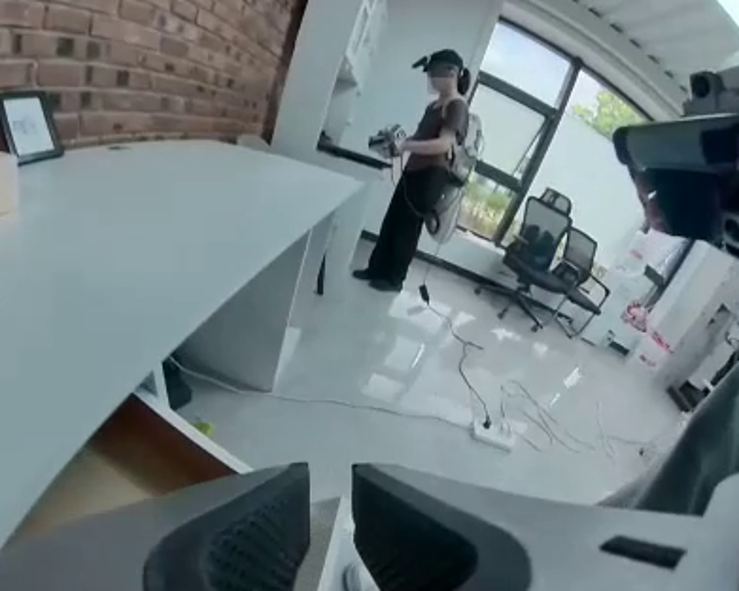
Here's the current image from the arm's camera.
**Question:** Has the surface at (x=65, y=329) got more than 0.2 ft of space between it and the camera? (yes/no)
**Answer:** yes

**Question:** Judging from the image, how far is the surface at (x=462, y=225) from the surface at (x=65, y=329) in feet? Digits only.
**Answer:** 10.6

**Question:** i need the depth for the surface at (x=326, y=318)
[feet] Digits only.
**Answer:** 4.7

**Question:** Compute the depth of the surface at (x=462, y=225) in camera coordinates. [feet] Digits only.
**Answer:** 9.9

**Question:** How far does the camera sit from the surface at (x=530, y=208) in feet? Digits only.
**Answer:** 8.2

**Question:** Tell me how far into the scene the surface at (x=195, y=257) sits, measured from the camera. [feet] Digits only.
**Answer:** 0.6

